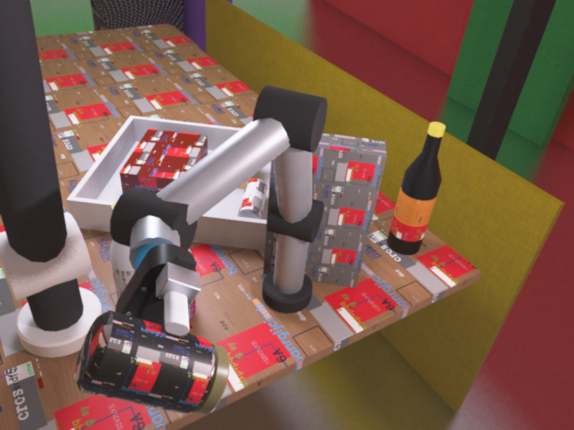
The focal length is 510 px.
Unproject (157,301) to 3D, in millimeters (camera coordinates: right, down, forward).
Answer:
(-127, 85, 498)

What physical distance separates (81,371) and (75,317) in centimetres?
48.6

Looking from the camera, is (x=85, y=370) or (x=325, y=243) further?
(x=325, y=243)

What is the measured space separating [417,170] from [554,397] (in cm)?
113.6

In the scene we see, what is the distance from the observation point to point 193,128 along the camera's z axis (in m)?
1.376

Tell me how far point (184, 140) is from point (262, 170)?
8.55 inches

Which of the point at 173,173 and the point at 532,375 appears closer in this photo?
the point at 173,173

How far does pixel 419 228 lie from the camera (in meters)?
1.081

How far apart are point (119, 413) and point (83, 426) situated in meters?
0.052

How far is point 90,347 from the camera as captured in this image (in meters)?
0.416

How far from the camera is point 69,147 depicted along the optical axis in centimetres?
137.0

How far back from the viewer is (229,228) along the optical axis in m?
1.072

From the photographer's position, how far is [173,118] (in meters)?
1.548

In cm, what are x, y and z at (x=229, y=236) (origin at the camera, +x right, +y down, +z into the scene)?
(-12.3, 4.5, 108.4)

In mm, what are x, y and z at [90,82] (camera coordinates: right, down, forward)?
(-663, -448, 1707)

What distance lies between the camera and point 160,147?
4.193 feet

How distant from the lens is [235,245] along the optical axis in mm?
1098

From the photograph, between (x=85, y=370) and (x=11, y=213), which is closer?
(x=85, y=370)

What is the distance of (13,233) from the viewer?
27.41 inches

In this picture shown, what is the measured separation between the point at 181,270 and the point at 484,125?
2.259m

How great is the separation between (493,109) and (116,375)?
91.57 inches

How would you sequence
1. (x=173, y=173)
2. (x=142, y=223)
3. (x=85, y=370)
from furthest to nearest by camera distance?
(x=173, y=173) → (x=142, y=223) → (x=85, y=370)

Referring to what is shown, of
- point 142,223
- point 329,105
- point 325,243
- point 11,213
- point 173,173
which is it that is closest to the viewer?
point 142,223
